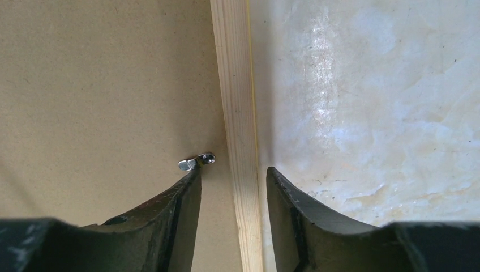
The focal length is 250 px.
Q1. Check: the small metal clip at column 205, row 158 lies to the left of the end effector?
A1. Yep

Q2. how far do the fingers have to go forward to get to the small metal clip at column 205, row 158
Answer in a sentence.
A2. The fingertips would draw even with the small metal clip at column 205, row 158 after a forward move of 8mm.

